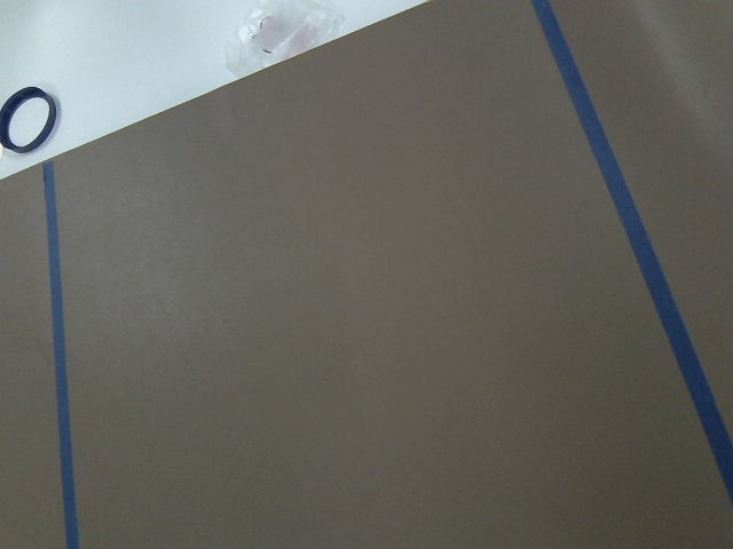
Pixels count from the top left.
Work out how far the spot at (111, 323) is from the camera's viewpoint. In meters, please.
0.396 m.
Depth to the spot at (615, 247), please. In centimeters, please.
30.7 cm.
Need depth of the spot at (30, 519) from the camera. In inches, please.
15.0 in.
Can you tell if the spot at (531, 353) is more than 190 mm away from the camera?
Yes.
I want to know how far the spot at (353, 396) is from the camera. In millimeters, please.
332 mm.
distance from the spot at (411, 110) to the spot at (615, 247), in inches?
6.3 in.
